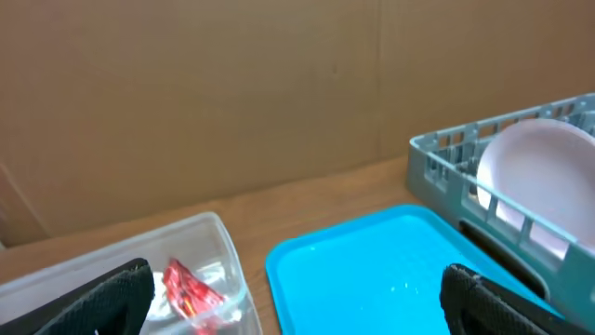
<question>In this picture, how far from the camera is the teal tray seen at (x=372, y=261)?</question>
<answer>18.5 in</answer>
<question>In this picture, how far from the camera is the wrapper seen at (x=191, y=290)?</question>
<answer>15.4 in</answer>
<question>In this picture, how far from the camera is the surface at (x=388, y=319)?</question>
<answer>15.0 in</answer>
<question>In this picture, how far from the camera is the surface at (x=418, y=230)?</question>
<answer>20.4 in</answer>
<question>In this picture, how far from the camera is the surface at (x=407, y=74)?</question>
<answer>26.3 in</answer>
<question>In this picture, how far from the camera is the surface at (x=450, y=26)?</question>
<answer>25.1 in</answer>
